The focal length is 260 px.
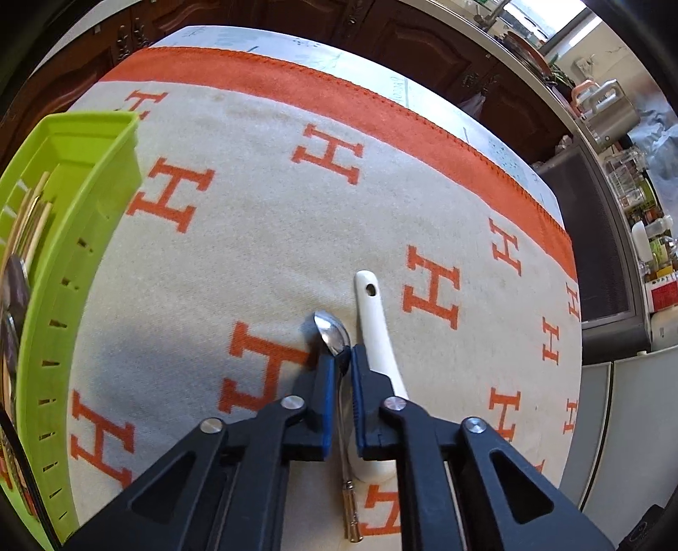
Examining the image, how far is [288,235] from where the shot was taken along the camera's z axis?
0.140 m

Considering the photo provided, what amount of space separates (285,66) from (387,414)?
0.287 m

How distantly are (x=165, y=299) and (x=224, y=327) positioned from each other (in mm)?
34

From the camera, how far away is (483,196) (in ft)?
0.707

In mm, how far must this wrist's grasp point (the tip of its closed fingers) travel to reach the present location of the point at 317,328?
17

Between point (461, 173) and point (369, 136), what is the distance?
0.099 m

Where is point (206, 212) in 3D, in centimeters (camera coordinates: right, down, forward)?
(-7.3, -4.1, 12.8)

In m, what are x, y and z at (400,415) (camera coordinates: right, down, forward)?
(0.020, 0.039, 0.072)

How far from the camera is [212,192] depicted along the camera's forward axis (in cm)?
13.2

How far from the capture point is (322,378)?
94 millimetres

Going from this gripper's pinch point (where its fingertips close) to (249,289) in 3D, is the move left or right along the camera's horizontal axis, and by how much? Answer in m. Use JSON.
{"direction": "left", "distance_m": 0.044}

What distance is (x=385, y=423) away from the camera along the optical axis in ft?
0.242

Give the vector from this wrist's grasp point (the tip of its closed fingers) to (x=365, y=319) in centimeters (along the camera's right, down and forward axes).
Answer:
(1.5, -1.8, 0.5)

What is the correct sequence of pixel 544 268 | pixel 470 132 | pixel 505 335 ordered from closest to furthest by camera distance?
pixel 505 335
pixel 544 268
pixel 470 132

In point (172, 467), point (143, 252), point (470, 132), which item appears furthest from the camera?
point (470, 132)

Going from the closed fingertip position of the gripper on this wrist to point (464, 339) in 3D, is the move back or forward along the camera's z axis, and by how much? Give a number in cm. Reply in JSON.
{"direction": "forward", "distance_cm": 3.1}

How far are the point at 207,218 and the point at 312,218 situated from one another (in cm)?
6.1

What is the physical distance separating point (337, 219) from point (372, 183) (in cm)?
4.3

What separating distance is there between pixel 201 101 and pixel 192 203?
10.3 centimetres

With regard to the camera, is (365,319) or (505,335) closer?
(365,319)

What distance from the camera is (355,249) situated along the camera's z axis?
0.497ft

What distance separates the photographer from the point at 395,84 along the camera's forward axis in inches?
9.39

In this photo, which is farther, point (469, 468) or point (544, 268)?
point (544, 268)

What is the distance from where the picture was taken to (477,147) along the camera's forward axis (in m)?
0.253

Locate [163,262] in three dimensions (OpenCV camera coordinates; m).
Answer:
(-0.091, -0.013, 0.114)

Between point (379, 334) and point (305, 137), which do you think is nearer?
point (379, 334)

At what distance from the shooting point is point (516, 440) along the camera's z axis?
15.8 centimetres
